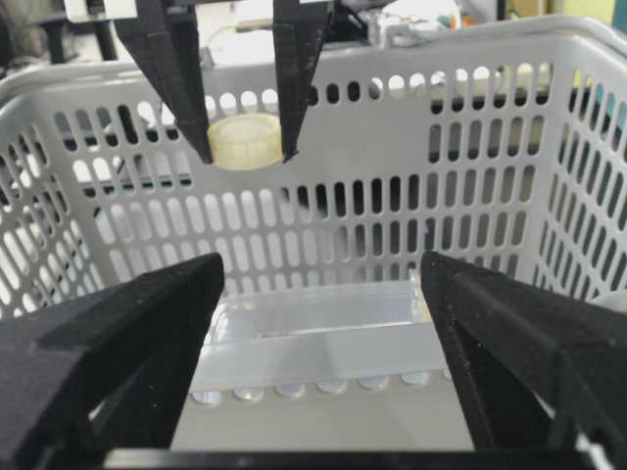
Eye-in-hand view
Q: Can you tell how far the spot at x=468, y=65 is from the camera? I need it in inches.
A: Around 14 in
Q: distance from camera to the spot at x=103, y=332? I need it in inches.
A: Around 4 in
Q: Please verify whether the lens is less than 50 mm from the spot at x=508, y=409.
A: No
